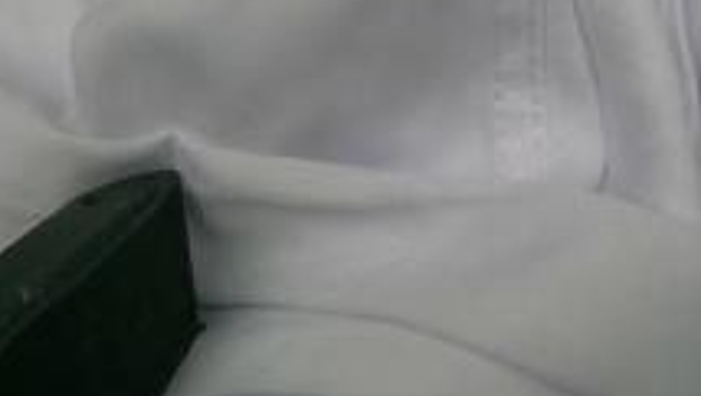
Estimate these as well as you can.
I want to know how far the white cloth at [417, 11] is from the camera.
~3.9 in
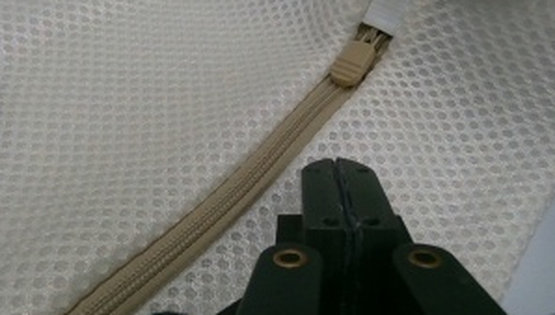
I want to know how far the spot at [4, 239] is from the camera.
~4.0 in
